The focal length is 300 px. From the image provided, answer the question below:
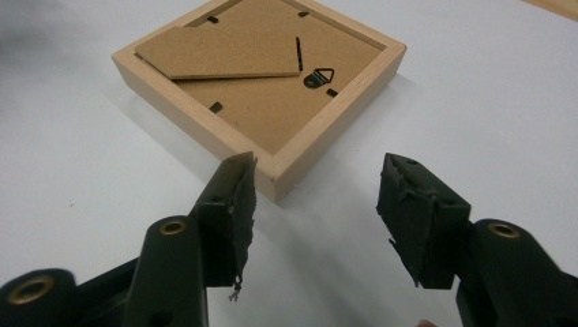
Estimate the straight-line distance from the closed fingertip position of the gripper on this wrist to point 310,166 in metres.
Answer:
0.046

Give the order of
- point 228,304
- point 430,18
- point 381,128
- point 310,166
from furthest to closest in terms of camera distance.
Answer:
point 430,18
point 381,128
point 310,166
point 228,304

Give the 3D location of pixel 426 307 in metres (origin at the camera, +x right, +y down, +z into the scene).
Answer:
(0.060, 0.063, 0.128)

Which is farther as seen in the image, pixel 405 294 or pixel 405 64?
pixel 405 64

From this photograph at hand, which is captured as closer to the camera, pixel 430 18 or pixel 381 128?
pixel 381 128

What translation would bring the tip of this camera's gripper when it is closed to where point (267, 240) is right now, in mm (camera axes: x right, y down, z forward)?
(-19, 30, 29)

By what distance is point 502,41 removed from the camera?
23.1cm

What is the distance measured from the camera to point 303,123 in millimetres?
146

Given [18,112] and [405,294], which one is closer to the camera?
[405,294]

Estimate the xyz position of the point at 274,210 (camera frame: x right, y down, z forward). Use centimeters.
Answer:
(-0.7, 2.4, 15.0)

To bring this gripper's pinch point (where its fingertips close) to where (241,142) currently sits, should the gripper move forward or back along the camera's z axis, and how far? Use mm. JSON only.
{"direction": "forward", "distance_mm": 21}

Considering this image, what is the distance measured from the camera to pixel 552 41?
23.3 cm

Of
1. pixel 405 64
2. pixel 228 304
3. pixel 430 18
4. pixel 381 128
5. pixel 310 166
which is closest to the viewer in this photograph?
pixel 228 304

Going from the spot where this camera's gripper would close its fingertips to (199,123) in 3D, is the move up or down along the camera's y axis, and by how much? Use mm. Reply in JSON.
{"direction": "up", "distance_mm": 25}

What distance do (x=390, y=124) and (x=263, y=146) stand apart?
0.289ft

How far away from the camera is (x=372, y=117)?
0.184m

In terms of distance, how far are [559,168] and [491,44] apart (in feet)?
0.369

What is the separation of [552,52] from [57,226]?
0.345 metres

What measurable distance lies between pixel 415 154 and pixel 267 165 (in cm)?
9.2

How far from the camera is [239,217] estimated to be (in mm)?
78

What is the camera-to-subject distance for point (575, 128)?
0.186 meters

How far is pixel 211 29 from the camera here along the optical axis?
171mm

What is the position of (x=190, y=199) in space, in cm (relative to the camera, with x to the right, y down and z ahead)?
(-5.0, 1.9, 15.1)

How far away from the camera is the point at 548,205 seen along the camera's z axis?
157 millimetres

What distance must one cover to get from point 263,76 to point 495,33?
204mm

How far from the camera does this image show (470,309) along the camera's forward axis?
6.3cm
